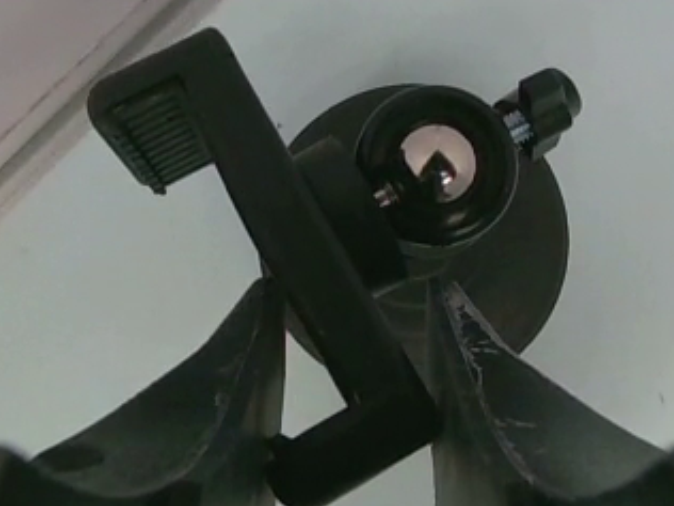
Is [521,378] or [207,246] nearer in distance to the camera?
[521,378]

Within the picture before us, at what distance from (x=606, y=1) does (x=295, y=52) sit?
142mm

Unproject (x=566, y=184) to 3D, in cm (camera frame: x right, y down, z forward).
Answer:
(9.7, -2.9, 34.8)

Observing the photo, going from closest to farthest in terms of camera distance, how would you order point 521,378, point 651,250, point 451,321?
1. point 521,378
2. point 451,321
3. point 651,250

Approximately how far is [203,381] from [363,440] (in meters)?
0.028

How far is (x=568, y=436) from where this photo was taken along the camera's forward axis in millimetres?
79

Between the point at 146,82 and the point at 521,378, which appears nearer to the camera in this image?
the point at 521,378

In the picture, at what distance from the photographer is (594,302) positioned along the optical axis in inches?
13.36

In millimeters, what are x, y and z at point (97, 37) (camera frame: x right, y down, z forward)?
(-116, -105, 400)

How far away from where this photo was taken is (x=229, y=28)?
0.367m

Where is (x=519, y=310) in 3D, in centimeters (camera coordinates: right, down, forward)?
(6.4, 2.0, 29.4)

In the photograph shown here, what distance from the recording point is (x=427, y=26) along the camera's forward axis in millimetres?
363

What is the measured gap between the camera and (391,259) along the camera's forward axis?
13.5 centimetres

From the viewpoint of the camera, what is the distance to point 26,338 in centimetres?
34.9

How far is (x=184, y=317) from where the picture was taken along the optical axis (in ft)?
1.137

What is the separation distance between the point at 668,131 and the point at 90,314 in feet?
0.838

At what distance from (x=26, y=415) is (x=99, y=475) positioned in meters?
0.297

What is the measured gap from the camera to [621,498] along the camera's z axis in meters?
0.042

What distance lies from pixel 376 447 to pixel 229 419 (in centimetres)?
3.5

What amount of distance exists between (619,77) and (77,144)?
238 millimetres

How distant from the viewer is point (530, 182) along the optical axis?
0.969 ft

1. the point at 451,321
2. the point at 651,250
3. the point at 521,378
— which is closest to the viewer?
the point at 521,378
